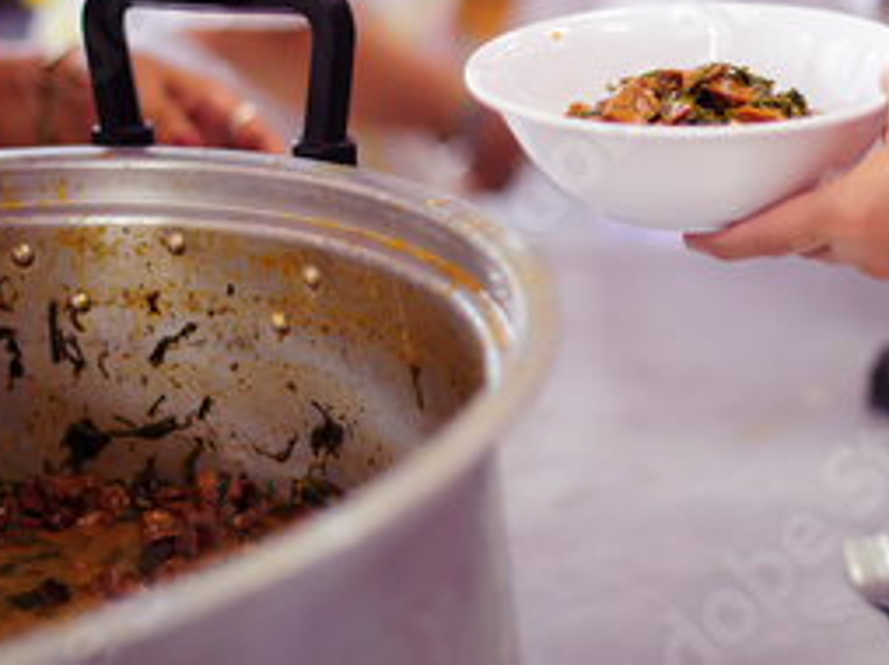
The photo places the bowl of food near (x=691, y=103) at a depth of 99.3 cm.
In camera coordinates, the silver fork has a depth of 109.5 cm.
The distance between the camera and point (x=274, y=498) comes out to 102.8 cm.
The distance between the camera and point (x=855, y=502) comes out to 118.2 cm.
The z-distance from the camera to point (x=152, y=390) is 103.9 cm.
